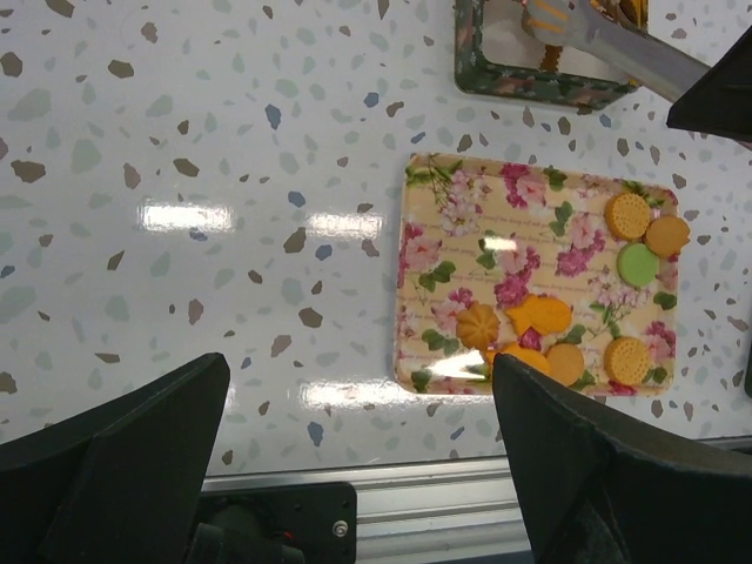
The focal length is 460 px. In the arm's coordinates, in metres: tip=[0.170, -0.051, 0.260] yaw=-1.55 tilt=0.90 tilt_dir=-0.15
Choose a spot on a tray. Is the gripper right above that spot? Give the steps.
Tray: pixel (495, 234)
Where the gripper would land: (308, 325)
Offset right in the picture ~ 0.172 m
Offset up in the picture ~ 0.084 m
Picture right, in the arm's axes = (cos(yaw), sin(yaw)) = (cos(-1.55), sin(-1.55)) = (0.021, -1.000)
Picture up, in the arm's axes = (-sin(yaw), cos(yaw)) = (1.000, 0.021)
Move = offset right * picture right + offset up * picture up = 0.172 * (0.021, -1.000) + 0.084 * (1.000, 0.021) = (0.088, -0.170) m
New position = tip + move = (0.170, -0.051) + (0.088, -0.170) = (0.258, -0.221) m
Length of the move = sqrt(0.088**2 + (-0.170)**2) = 0.191 m
Lined up (within 0.02 m)? 0.191 >= 0.02, so no
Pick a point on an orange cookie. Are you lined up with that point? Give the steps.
Orange cookie: pixel (628, 212)
Where the gripper would land: (308, 325)
Offset right in the picture ~ 0.311 m
Offset up in the picture ~ 0.111 m
Picture right, in the arm's axes = (cos(yaw), sin(yaw)) = (cos(-1.55), sin(-1.55)) = (0.021, -1.000)
Picture up, in the arm's axes = (-sin(yaw), cos(yaw)) = (1.000, 0.021)
Move = offset right * picture right + offset up * picture up = 0.311 * (0.021, -1.000) + 0.111 * (1.000, 0.021) = (0.118, -0.309) m
New position = tip + move = (0.170, -0.051) + (0.118, -0.309) = (0.288, -0.360) m
Length of the move = sqrt(0.118**2 + (-0.309)**2) = 0.331 m
Lined up (within 0.02 m)? 0.331 >= 0.02, so no
